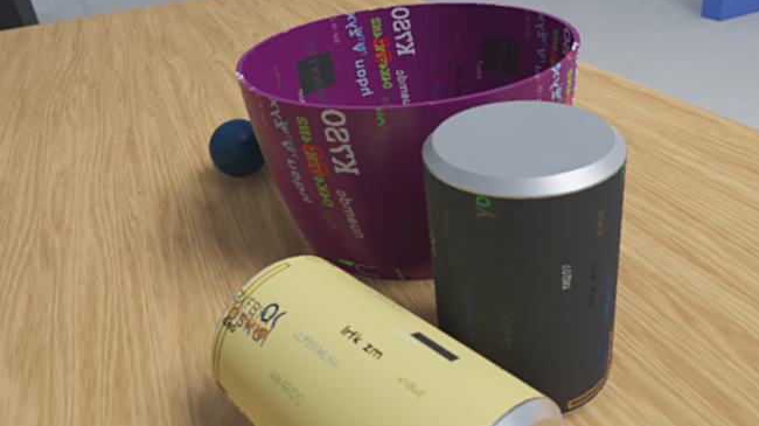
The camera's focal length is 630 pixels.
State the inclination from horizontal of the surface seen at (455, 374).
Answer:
about 12°
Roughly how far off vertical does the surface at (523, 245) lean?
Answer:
about 0°
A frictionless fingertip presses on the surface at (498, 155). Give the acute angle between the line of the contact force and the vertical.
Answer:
about 0°
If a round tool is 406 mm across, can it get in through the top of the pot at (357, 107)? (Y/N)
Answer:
N
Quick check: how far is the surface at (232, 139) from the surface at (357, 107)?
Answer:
about 191 mm
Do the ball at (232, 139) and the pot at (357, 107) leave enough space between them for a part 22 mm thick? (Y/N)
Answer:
Y
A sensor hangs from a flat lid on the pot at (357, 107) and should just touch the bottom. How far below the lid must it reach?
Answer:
about 101 mm
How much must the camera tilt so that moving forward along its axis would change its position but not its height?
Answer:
about 31°
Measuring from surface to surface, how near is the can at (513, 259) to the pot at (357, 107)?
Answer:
about 13 mm
